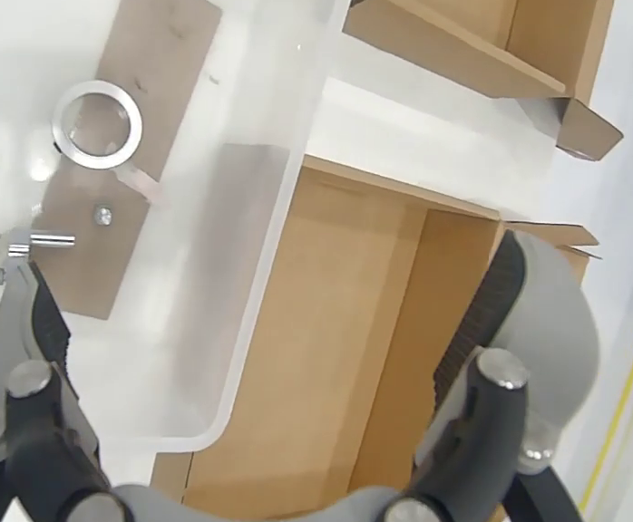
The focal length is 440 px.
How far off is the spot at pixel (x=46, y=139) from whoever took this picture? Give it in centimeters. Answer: Roughly 22.6 cm from the viewpoint.
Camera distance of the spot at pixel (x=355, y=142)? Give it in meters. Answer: It's about 0.350 m away.
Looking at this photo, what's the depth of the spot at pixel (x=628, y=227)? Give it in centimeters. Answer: Around 228.6 cm.
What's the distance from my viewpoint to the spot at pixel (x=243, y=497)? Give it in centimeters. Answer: It's roughly 37.4 cm from the lens.
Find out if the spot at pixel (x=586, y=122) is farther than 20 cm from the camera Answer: Yep.
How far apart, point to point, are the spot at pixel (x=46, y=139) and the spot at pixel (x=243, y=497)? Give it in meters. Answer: ~0.325 m
